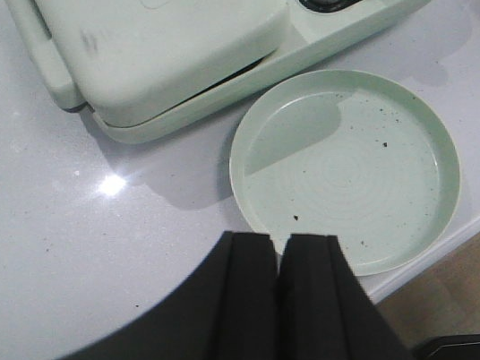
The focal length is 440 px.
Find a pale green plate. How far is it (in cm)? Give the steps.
Location: (340, 153)
Edge pixels: (235, 138), (455, 200)
Span in pixels = √((455 − 235)² + (200 − 138)²) = 229 px
Real span ≈ 18.5 cm
Distance from the camera = focal length × real span ÷ span in pixels = 440 × 18.5 ÷ 229 = 35.5 cm
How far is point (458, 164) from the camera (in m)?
0.360
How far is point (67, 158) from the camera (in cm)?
38.2
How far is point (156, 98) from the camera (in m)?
0.312
